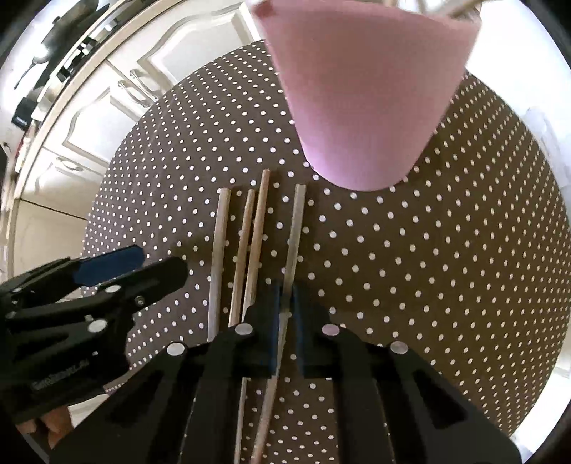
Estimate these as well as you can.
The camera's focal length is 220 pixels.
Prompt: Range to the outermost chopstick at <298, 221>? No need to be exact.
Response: Estimated at 121 mm.

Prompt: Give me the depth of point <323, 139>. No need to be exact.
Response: I'd estimate 84 mm.

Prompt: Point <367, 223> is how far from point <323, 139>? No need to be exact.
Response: Approximately 53 mm.

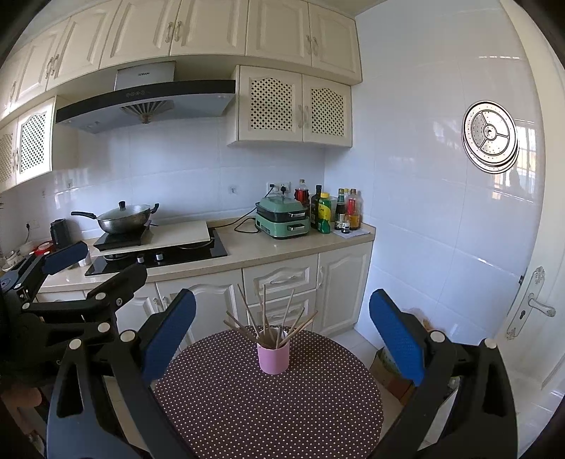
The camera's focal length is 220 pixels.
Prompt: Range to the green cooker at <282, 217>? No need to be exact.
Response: Estimated at 1123 mm.

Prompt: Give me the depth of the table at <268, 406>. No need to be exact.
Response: I'd estimate 375 mm.

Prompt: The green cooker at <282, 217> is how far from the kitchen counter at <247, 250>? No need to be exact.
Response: Approximately 249 mm.

